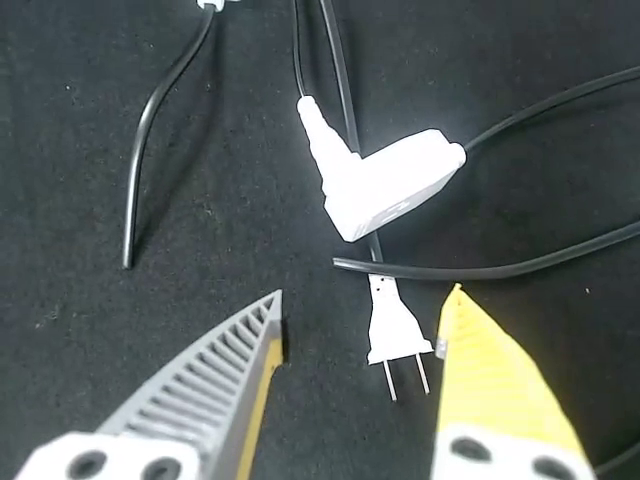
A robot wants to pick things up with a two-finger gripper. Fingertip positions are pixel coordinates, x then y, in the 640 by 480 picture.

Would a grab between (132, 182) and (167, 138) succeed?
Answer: No

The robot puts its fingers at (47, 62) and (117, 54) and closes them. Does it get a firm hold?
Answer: No

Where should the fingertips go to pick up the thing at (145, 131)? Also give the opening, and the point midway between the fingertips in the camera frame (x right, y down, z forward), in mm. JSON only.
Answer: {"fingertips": [[126, 139], [183, 153]], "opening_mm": 27, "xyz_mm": [-68, -39, 201]}

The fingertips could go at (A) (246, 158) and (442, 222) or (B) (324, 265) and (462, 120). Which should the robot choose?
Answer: B

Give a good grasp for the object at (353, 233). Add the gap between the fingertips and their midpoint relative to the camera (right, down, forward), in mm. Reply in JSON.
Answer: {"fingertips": [[288, 166], [478, 172]], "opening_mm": 78, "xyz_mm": [30, -27, 190]}

